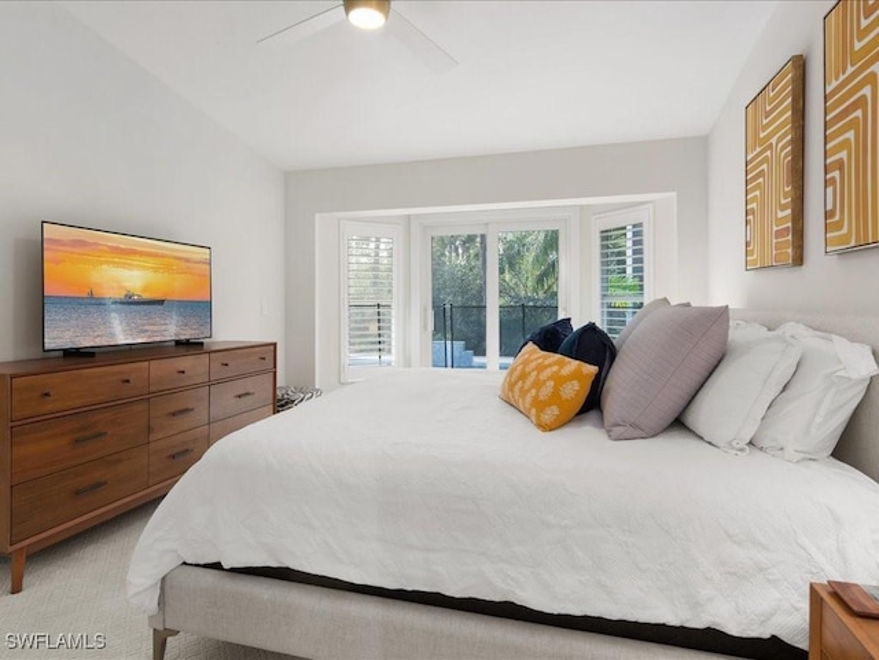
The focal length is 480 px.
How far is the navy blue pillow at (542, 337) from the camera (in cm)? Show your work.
Opposite edges: (518, 351), (573, 329)
Physical span: about 29.6 cm
Span in the image = sqrt((573 - 518)^2 + (351 - 329)^2) = 59 px
Distance from the camera = focal length * physical span / span in the image = 480 * 29.6 / 59 = 240.8 cm
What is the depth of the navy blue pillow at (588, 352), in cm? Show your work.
Opposite edges: (574, 329), (599, 406)
Physical span: about 30.5 cm
Span in the image = sqrt((599 - 574)^2 + (406 - 329)^2) = 81 px
Distance from the camera = focal length * physical span / span in the image = 480 * 30.5 / 81 = 180.7 cm
